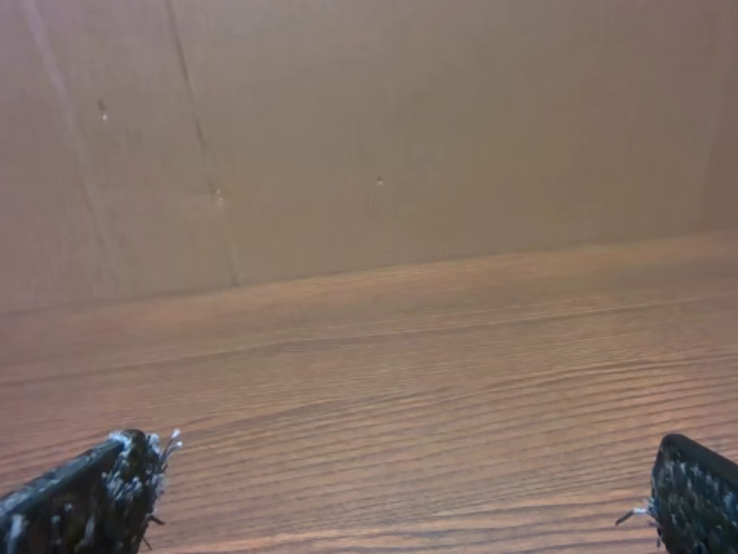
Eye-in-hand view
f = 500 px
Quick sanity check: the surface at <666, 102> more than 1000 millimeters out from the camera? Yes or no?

no

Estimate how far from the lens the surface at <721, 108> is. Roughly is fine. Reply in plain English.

Its depth is about 563 millimeters.

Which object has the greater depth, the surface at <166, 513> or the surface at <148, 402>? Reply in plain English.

Probably the surface at <148, 402>.

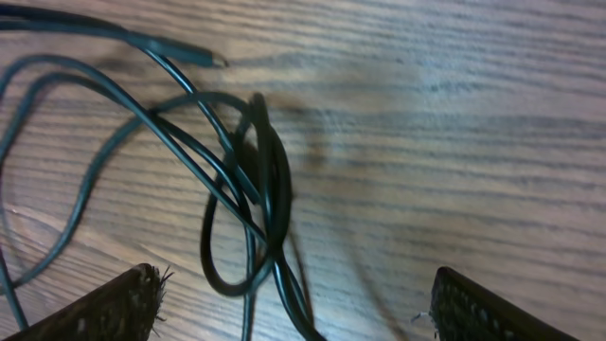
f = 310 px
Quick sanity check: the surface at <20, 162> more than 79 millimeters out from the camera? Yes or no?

yes

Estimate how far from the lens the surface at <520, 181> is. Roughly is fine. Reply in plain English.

Its depth is about 136 millimeters.

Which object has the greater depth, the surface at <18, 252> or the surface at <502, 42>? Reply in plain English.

Probably the surface at <18, 252>.

